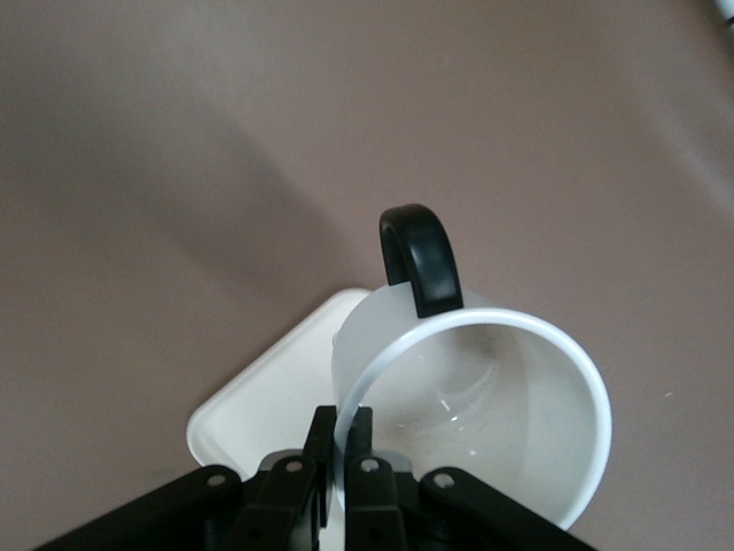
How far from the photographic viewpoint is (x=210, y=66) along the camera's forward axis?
1.226ft

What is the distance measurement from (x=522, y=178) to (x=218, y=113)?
0.905 feet

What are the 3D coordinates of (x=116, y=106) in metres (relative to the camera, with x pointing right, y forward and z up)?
(-0.214, 0.370, 0.146)

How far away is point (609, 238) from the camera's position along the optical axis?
0.422 meters

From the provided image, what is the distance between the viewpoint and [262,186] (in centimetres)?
38.8

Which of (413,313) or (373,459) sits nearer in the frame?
(373,459)

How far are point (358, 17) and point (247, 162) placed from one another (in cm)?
15.7

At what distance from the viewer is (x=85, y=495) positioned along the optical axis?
40.2cm

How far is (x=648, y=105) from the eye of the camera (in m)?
0.412

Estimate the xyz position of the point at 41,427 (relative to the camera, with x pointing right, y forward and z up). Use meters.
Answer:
(-0.293, 0.392, -0.131)

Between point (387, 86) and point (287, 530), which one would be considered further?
point (387, 86)

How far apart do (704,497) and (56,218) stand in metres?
0.682

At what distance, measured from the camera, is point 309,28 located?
1.239 feet

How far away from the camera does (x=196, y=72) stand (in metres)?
0.373

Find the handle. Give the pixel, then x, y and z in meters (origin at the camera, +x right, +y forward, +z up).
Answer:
(420, 261), at (0.016, 0.141, 0.006)

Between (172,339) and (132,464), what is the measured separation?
123mm

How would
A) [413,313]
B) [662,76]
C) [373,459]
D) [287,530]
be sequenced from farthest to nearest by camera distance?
1. [662,76]
2. [413,313]
3. [373,459]
4. [287,530]

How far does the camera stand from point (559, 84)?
402mm

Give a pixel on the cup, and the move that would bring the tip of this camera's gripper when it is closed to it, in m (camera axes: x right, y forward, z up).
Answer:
(505, 401), offset (0.073, 0.044, 0.005)
